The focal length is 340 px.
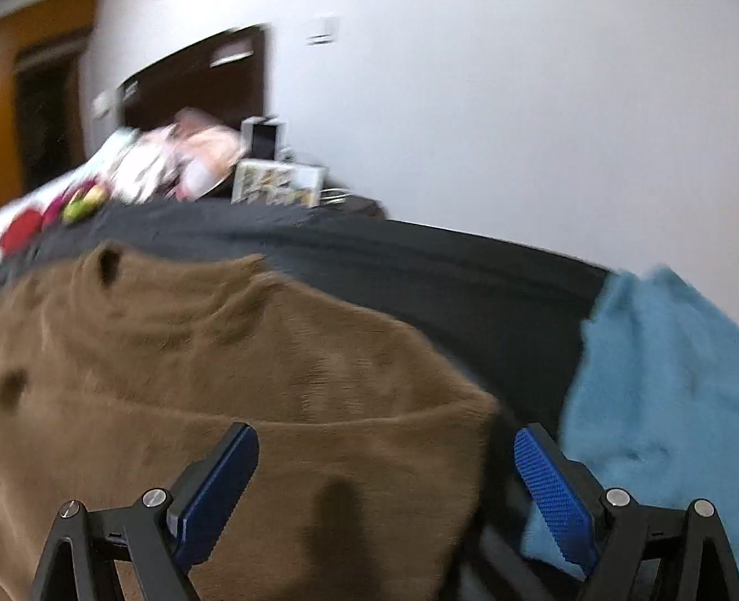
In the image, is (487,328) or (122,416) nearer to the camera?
(122,416)

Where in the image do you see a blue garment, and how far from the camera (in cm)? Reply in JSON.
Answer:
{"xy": [675, 383], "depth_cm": 13.3}

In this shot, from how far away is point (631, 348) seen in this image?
0.176 metres

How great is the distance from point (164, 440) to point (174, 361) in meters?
0.059

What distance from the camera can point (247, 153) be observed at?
0.975m

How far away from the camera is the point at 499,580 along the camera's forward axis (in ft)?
0.354

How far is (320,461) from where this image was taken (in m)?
0.152

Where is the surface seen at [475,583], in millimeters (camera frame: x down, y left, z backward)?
(124, -46, -108)

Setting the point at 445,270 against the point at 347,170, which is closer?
the point at 445,270

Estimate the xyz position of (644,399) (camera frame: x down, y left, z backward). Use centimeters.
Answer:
(5.1, -15.2, -13.9)

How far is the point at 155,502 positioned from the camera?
62 mm

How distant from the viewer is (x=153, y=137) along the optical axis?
1.328m

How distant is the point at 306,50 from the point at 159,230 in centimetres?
86.1

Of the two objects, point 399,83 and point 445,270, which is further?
point 399,83

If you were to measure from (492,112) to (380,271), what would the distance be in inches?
25.19

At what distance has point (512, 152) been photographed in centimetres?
71.7

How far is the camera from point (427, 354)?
18.8 centimetres

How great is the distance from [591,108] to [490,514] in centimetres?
79.8
